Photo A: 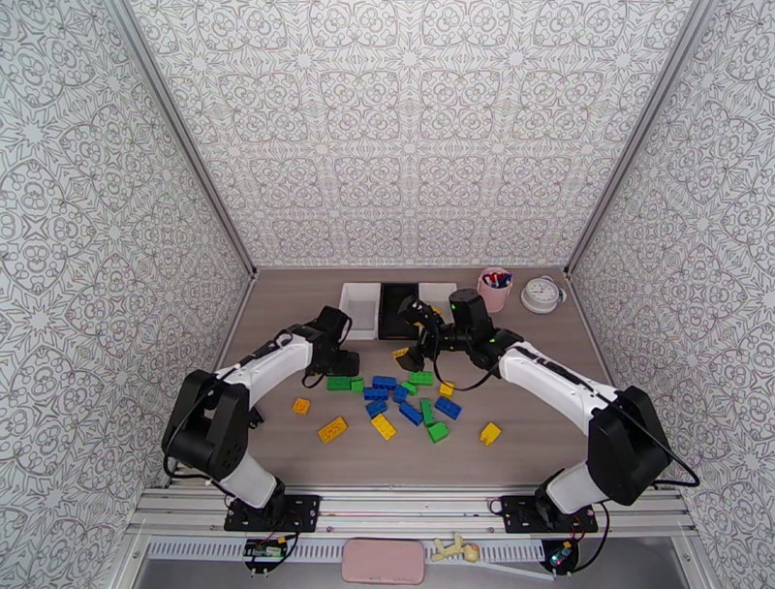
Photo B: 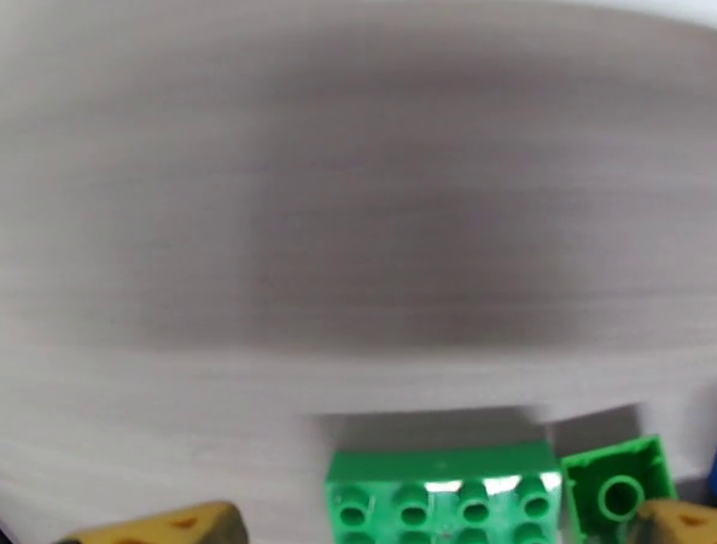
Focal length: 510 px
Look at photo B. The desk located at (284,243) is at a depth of 136 mm.
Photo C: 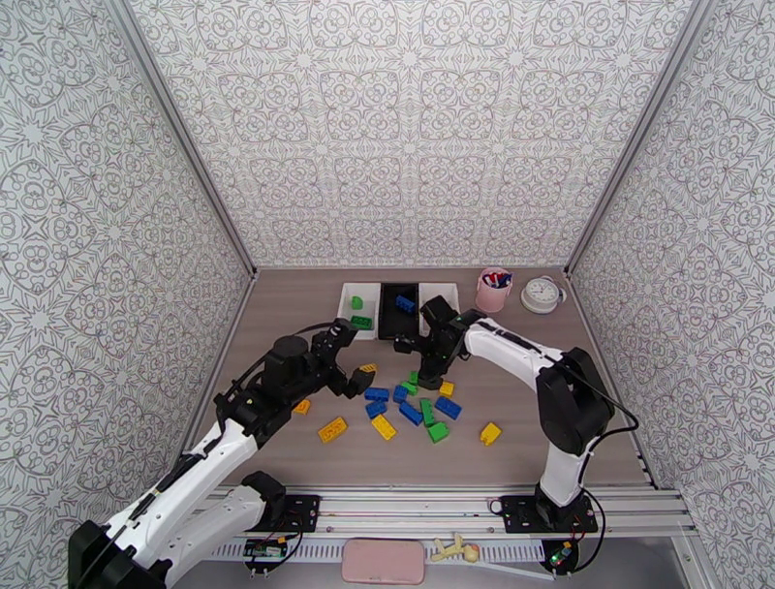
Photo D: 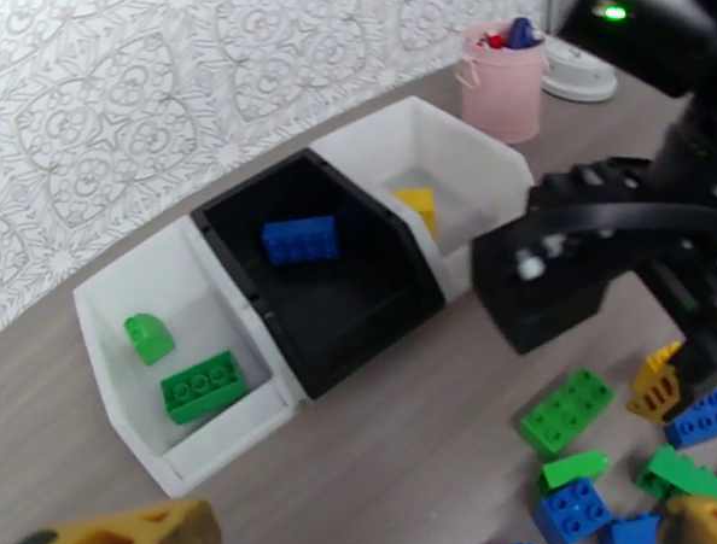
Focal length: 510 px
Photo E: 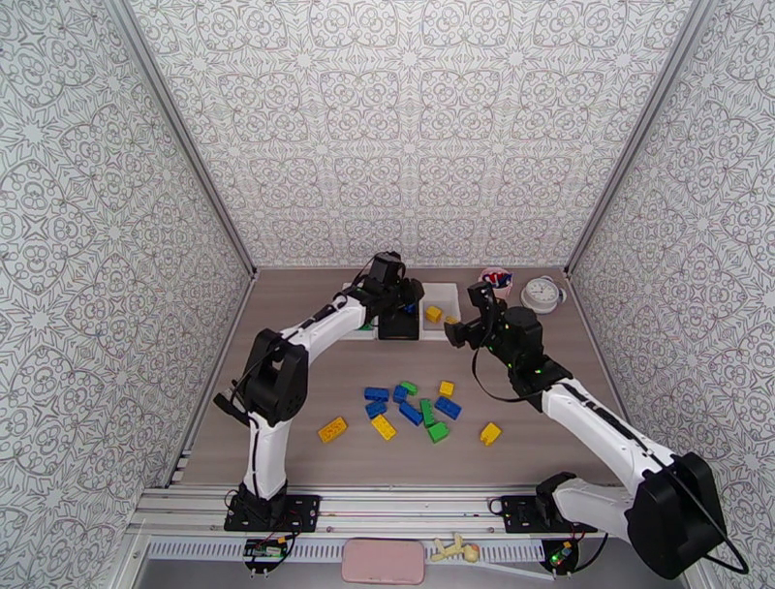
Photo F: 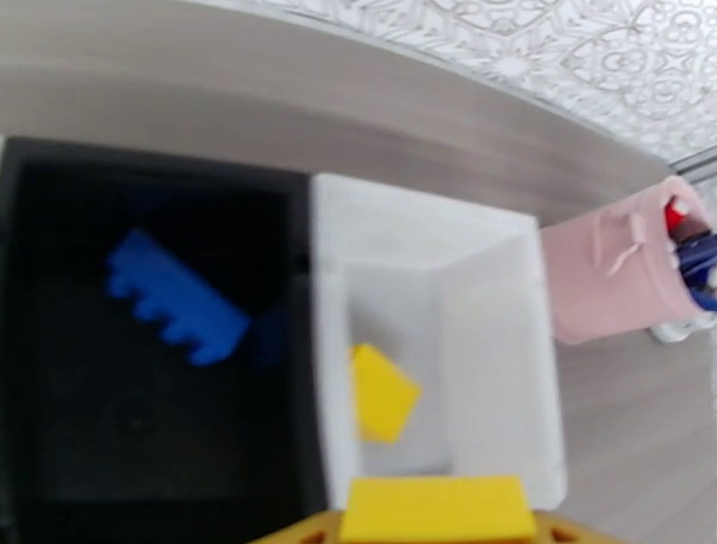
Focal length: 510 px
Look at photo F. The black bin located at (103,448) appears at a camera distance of 188 mm.
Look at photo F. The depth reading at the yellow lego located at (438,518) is 70 mm.
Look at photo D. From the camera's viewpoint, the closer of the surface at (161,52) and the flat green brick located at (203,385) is the flat green brick located at (203,385).
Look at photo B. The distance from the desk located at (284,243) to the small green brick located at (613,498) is 119 mm.
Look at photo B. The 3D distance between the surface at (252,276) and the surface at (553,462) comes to 96 mm.
